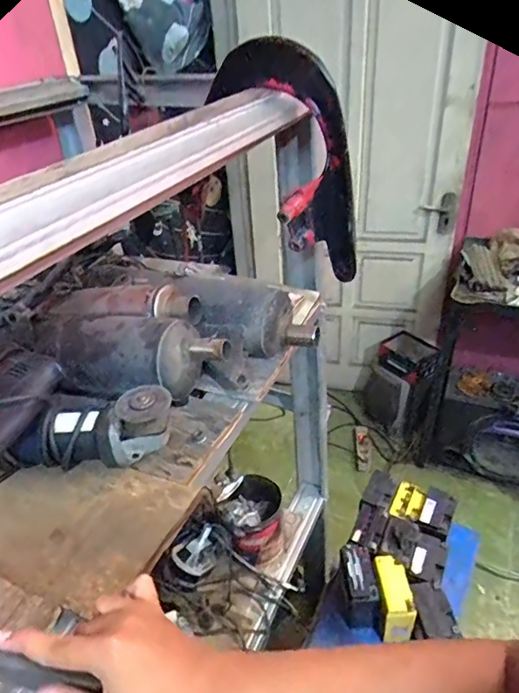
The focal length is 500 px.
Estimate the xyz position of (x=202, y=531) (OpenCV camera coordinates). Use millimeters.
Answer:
(-124, 399, 1074)

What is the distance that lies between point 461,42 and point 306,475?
4.575 feet

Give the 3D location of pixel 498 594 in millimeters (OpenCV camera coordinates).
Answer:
(708, 734, 1473)

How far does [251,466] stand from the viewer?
82.30 inches

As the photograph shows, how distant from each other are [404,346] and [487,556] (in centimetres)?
75.8

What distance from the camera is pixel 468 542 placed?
108.7cm

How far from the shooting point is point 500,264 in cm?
160.8

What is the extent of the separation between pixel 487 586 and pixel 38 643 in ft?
4.89

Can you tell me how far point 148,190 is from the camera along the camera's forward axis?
41.3cm

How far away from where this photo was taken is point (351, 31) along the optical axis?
1623 millimetres

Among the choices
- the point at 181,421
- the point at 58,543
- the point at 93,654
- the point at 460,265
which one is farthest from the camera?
the point at 460,265

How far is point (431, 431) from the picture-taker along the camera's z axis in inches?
72.11

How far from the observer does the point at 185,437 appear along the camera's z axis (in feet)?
2.22

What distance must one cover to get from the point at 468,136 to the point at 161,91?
4.475 feet

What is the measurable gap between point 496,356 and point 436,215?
0.55 metres

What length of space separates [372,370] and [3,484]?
1.64 m

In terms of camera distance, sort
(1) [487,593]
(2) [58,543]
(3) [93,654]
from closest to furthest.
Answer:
(3) [93,654], (2) [58,543], (1) [487,593]

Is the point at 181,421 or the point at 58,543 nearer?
the point at 58,543

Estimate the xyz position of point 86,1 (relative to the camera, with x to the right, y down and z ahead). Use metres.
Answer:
(-0.435, -0.870, 1.255)

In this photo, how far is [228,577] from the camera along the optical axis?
1.08 m

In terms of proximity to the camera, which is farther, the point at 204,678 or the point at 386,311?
the point at 386,311

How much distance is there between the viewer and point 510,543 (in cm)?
155.5

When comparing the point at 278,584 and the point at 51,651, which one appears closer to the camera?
the point at 51,651
